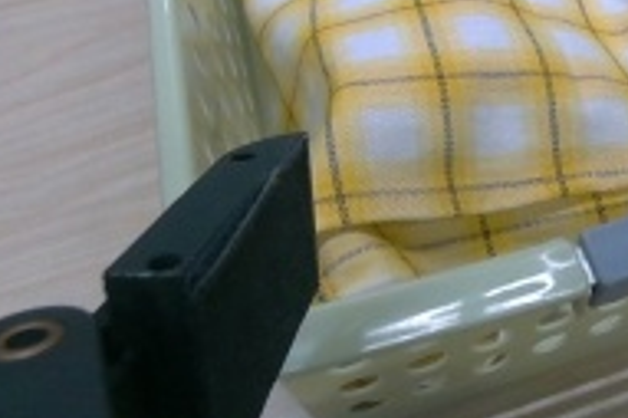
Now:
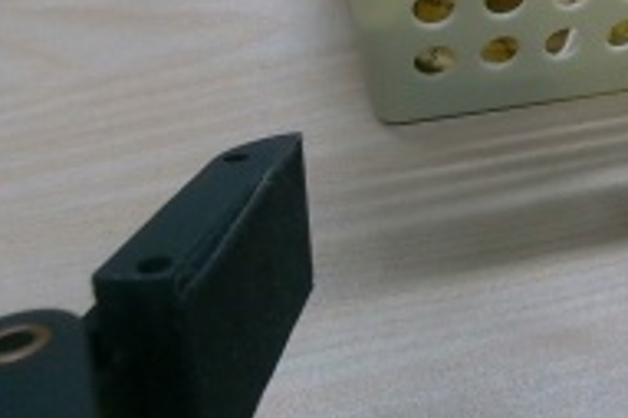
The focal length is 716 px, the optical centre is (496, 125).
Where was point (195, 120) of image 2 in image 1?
out of view
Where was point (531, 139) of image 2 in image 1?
out of view
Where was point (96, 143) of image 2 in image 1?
out of view
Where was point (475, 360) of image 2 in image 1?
out of view
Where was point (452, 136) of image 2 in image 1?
out of view
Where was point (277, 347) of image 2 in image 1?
on the gripper
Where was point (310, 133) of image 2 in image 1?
out of view
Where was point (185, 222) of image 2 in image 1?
on the gripper
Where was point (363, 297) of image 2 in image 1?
out of view
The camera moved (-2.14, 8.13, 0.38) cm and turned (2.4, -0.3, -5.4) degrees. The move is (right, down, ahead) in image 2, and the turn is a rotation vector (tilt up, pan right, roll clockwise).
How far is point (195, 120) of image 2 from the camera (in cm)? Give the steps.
Match in image 1: out of view, so can't triangulate
Estimated depth ≈ 17.2 cm
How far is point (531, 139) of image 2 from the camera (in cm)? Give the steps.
Match in image 1: out of view, so can't triangulate
Estimated depth ≈ 17.3 cm
